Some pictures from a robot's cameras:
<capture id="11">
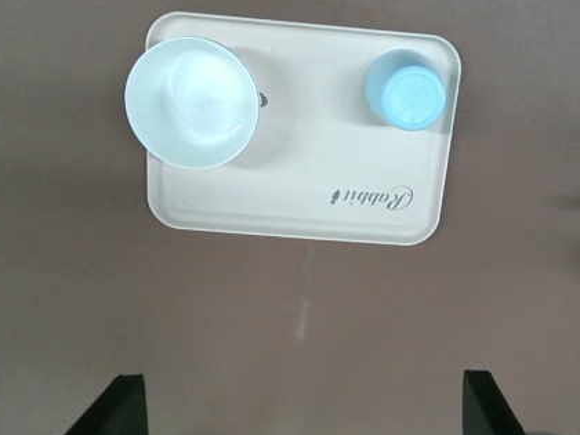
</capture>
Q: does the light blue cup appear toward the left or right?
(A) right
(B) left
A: (A)
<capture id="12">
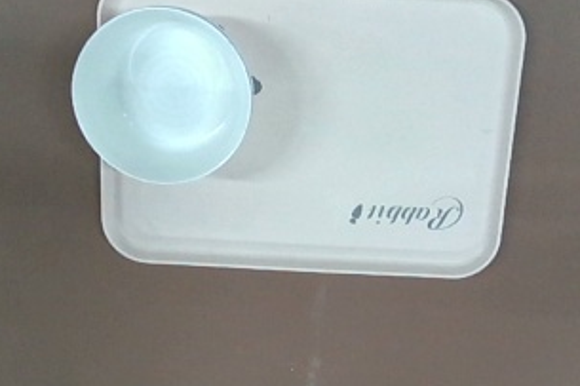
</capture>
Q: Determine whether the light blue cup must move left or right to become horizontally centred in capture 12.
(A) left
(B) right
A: (B)
